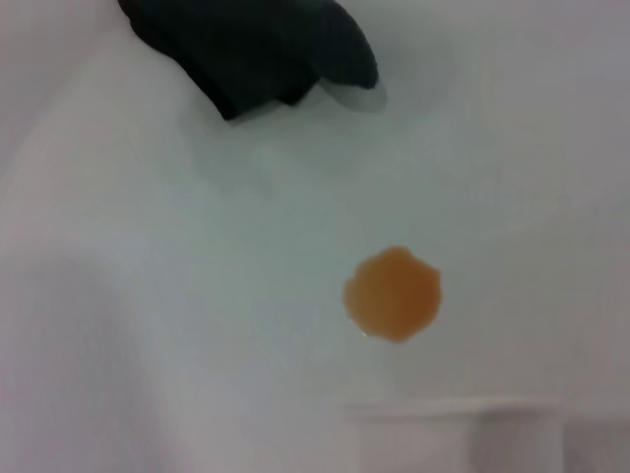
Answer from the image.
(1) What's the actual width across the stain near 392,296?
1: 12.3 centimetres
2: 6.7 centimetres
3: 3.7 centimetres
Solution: 3: 3.7 centimetres
